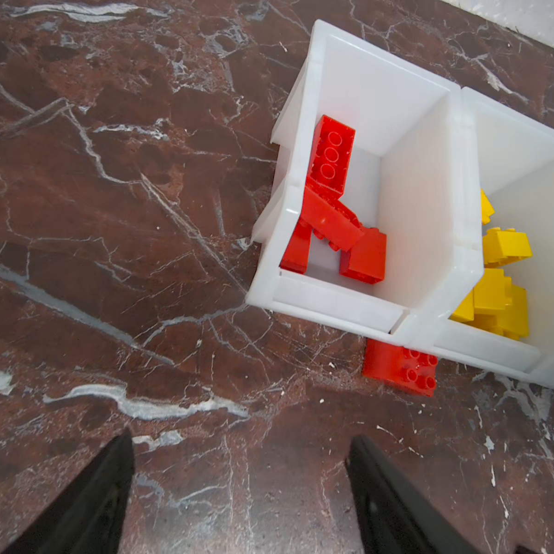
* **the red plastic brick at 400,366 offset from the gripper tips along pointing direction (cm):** 11.5
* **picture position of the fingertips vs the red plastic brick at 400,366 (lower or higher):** lower
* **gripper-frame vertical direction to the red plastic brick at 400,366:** down
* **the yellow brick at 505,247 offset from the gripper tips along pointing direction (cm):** 16.3
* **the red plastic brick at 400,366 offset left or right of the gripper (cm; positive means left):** -12.0
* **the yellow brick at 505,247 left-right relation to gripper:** right
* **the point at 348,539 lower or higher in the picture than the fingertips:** lower
